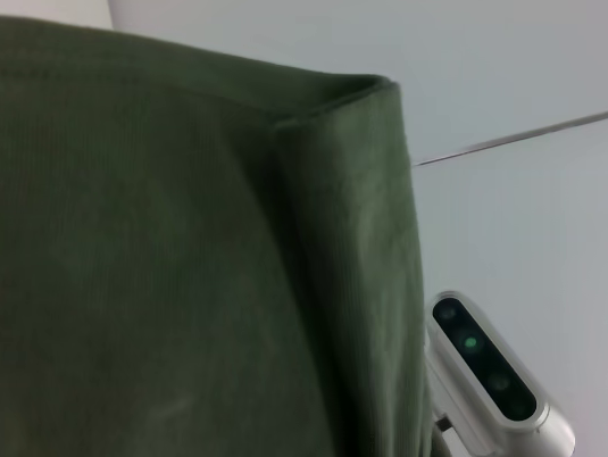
[request] How far into the scene is the surface at (542, 102), counting from the camera? I need it in mm.
[reply] Around 638 mm.
[request] Please estimate how far the surface at (594, 384) lies from the surface at (542, 102). I need it in mm.
[reply] Around 256 mm.
[request] What distance separates the surface at (452, 69) from the camera? I need it in mm.
[reply] Around 649 mm.
[request] Check whether the distance from the camera to the surface at (568, 119) exceeds 400 mm.
[reply] Yes.
[request] Say how far the surface at (543, 229) is from the surface at (452, 69). I need it in mm.
[reply] Around 168 mm.
[request] How far away from the viewer does the surface at (543, 229) sit? I need it in mm.
[reply] Around 629 mm.
[request] camera to the surface at (594, 384) distance pls
I need it in mm.
[reply] Around 622 mm.
[request] What is the true 3D distance from the surface at (568, 119) to the surface at (536, 23)? I need it in mm.
[reply] Around 94 mm.
